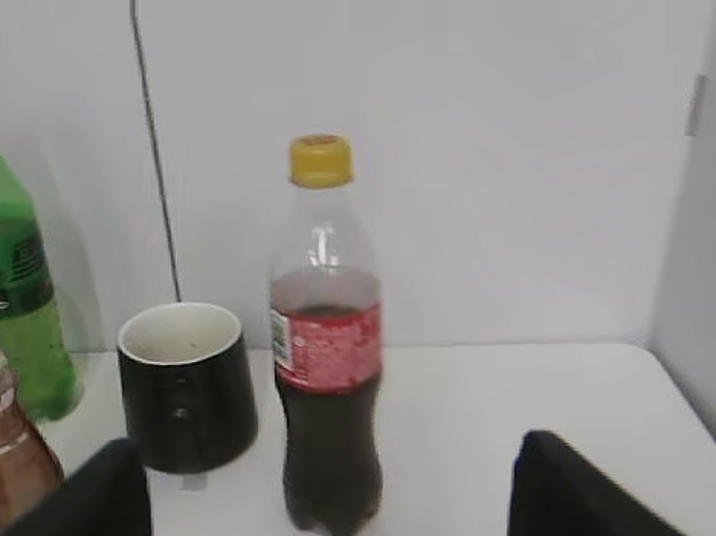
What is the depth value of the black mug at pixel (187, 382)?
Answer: 455 mm.
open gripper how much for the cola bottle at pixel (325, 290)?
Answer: 53 mm.
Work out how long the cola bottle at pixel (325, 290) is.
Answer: 216 mm.
